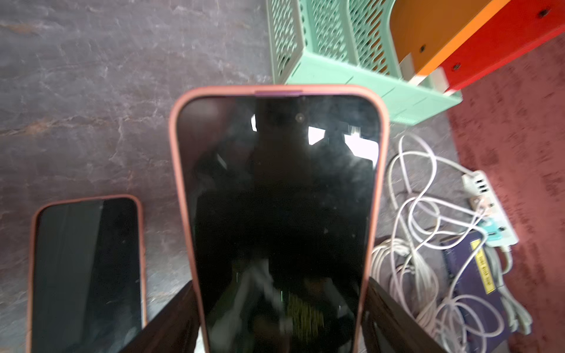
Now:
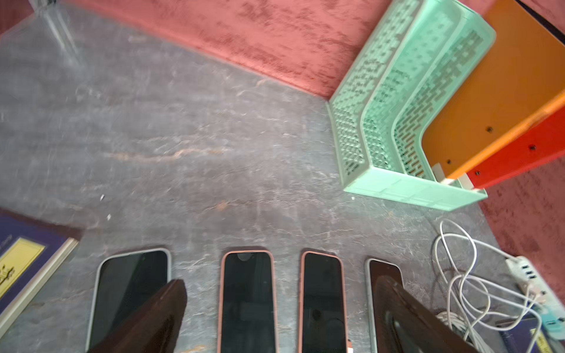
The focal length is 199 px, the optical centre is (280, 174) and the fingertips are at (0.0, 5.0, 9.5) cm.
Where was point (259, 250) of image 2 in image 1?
[121, 194]
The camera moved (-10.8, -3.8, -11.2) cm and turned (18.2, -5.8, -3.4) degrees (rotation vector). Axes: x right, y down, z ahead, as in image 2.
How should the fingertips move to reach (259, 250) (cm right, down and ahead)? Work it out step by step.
Same point in image 1: (121, 194)
Lens distortion: small
Corrected for the turn = (121, 194) rotated by (-18.2, 5.8, 3.4) degrees = (139, 249)
Shift in x = 139 - 259 = -120 px
Pixels from centre = 139 - 280 = -141 px
Depth = (focal length * move right - pixels from centre * move ahead) / shift = (199 * (-10.8) - (-141) * (-11.2)) / (-120) = (-2149.2 - 1579.2) / (-120) = -3728.4 / (-120) = 31.1 cm
Right of the camera ≈ -3.2 cm
Down from the camera ≈ 11.1 cm
Offset = (right, down, depth) - fingertips = (-3.2, 11.1, 31.1) - (0.0, 5.0, 9.5) = (-3.2, 6.1, 21.6) cm
Is that point where the fingertips would close? no
